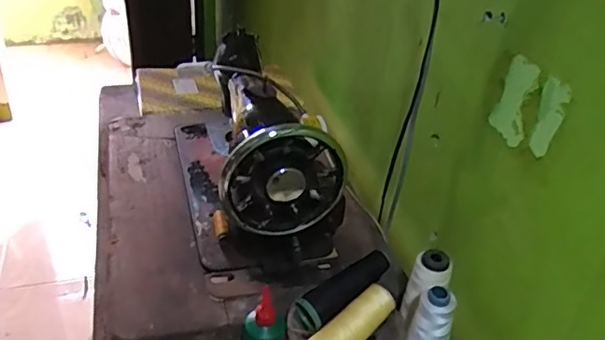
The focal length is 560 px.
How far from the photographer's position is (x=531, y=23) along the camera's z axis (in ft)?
1.73

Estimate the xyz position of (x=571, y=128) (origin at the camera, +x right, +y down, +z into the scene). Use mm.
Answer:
(237, -37, 494)

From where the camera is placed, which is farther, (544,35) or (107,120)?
(107,120)

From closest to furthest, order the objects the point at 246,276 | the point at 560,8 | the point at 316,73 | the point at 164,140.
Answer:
1. the point at 560,8
2. the point at 246,276
3. the point at 164,140
4. the point at 316,73

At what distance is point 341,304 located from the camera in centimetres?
61.5

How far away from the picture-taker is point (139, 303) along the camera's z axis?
647 mm

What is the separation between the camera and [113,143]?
914 millimetres

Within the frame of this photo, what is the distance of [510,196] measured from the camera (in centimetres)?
58.3

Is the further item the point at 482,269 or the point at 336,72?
the point at 336,72

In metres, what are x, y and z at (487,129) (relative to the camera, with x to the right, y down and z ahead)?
(0.202, -0.044, 0.611)

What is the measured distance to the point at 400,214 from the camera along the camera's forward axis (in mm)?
793

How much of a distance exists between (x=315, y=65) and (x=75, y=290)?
100.3 cm

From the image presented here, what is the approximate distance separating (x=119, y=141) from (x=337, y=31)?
42.2 cm

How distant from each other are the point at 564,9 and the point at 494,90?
0.399 ft

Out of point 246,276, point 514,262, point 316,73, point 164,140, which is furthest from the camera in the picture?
point 316,73

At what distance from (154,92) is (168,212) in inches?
14.13

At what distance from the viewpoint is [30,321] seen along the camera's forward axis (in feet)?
4.95

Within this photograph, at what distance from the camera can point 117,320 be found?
2.060 feet

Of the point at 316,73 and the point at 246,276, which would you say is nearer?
the point at 246,276

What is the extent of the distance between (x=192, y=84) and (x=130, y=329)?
0.58m

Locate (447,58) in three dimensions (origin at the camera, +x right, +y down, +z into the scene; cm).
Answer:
(17.6, -13.5, 67.7)

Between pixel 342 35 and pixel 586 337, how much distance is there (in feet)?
2.08

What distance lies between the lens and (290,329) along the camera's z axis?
589 millimetres
